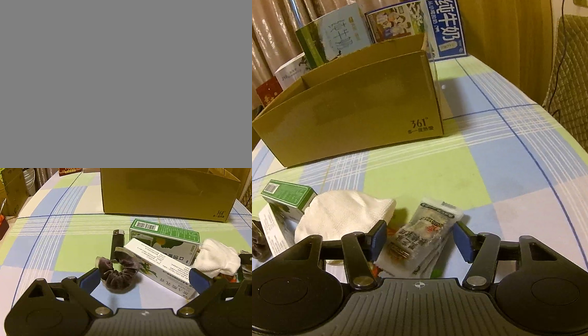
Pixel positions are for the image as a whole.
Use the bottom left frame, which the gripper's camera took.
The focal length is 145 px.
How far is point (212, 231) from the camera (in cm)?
33.9
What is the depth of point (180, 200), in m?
0.325
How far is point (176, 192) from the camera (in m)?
0.310
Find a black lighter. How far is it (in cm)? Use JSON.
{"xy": [116, 241], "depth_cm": 27.4}
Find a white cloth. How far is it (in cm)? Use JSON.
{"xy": [216, 258], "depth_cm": 20.7}
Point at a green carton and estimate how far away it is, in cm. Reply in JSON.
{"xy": [164, 238], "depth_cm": 22.7}
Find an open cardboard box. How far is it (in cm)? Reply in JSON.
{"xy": [168, 189], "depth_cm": 30.5}
